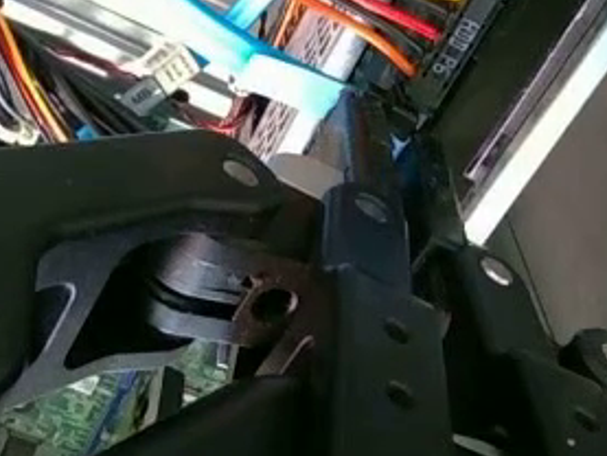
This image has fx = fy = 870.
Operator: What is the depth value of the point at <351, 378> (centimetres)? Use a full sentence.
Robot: Seen from the camera, the point at <351, 378> lies at a depth of 8.3 centimetres.
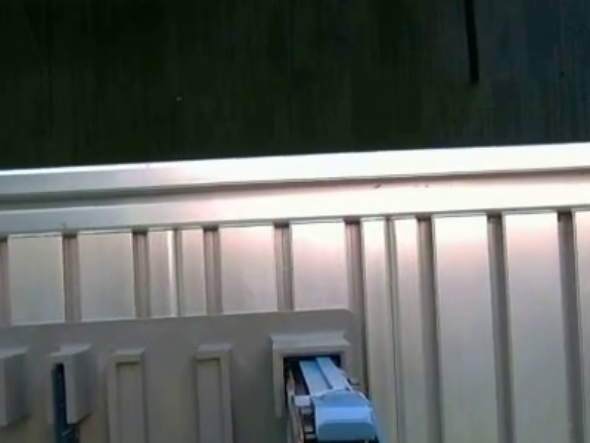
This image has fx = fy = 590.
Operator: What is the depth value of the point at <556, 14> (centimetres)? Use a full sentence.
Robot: Seen from the camera, the point at <556, 14> lies at a depth of 121.6 centimetres.
